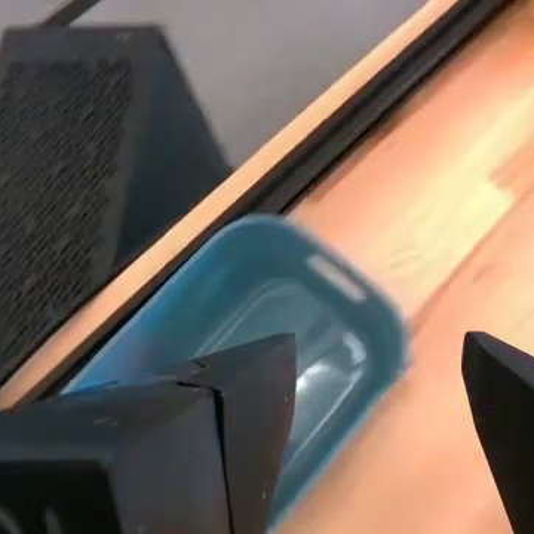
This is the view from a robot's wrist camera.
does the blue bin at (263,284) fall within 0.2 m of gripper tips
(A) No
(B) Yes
(B)
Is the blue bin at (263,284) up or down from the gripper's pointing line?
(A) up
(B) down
(B)
